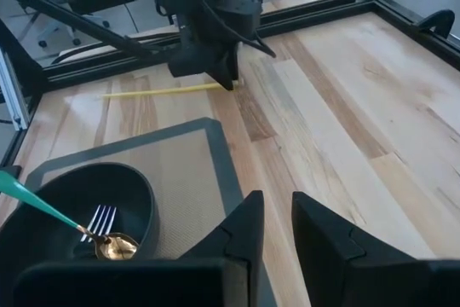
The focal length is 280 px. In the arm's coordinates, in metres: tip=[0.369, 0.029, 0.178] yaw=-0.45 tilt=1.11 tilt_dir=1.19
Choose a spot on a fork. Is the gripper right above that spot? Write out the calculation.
Fork: pixel (102, 221)
Where the gripper would land: below the picture
Error right in the picture ≈ -0.200 m
Error up in the picture ≈ 0.093 m
Picture right, in the arm's axes = (cos(yaw), sin(yaw)) = (cos(-0.45), sin(-0.45)) = (0.900, -0.435)
Picture up, in the arm's axes = (-sin(yaw), cos(yaw)) = (0.435, 0.900)
Move = error right × picture right + error up × picture up = -0.200 × (0.900, -0.435) + 0.093 × (0.435, 0.900) = (-0.140, 0.171) m
Target = tip + move = (0.369, 0.029) + (-0.140, 0.171) = (0.229, 0.200) m
Distance to move = √((-0.140)² + 0.171²) = 0.221 m
Lined up (within 0.02 m)? 0.221 ≥ 0.02, so no
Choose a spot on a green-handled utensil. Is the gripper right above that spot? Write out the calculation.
Green-handled utensil: pixel (30, 200)
Where the gripper would land: below the picture
Error right in the picture ≈ -0.249 m
Error up in the picture ≈ 0.091 m
Picture right, in the arm's axes = (cos(yaw), sin(yaw)) = (cos(-0.45), sin(-0.45)) = (0.900, -0.435)
Picture up, in the arm's axes = (-sin(yaw), cos(yaw)) = (0.435, 0.900)
Move = error right × picture right + error up × picture up = -0.249 × (0.900, -0.435) + 0.091 × (0.435, 0.900) = (-0.185, 0.190) m
Target = tip + move = (0.369, 0.029) + (-0.185, 0.190) = (0.184, 0.219) m
Distance to move = √((-0.185)² + 0.190²) = 0.265 m
Lined up (within 0.02 m)? 0.265 ≥ 0.02, so no
